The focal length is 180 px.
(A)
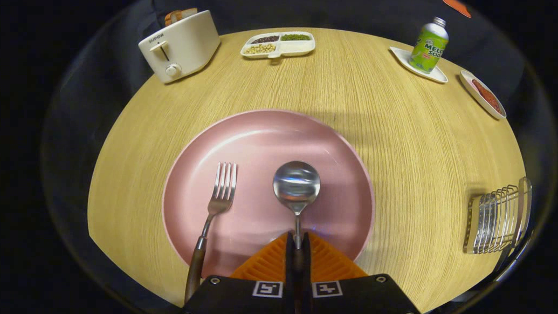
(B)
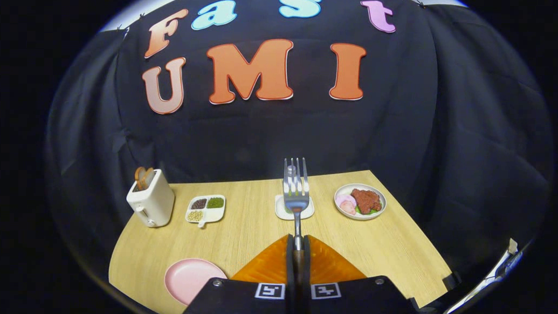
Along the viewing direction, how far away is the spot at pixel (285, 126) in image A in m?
The depth is 0.208 m.

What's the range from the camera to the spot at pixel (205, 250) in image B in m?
Its depth is about 0.448 m.

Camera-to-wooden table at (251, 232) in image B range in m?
I'd say 0.523 m.

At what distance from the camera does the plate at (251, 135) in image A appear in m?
That's 0.213 m.

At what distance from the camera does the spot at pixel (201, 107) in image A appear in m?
Its depth is about 0.268 m.

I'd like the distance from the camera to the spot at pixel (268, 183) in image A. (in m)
Estimated at 0.185 m.

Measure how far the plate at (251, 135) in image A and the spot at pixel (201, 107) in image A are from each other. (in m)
Straight line: 0.131 m.

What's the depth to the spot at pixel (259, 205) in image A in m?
Approximately 0.176 m.

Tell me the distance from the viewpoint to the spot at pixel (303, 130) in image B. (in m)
The depth is 0.780 m.

